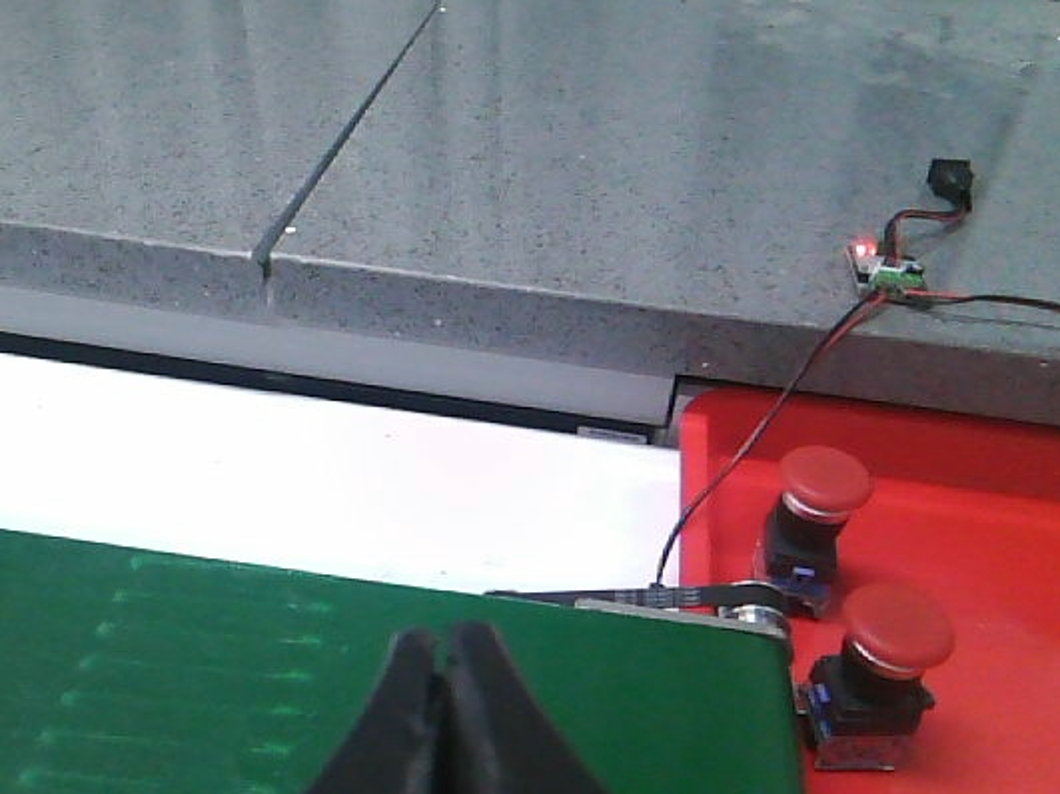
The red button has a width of 4 cm.
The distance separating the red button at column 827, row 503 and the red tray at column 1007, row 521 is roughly 16 cm.
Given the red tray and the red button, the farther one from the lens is the red tray.
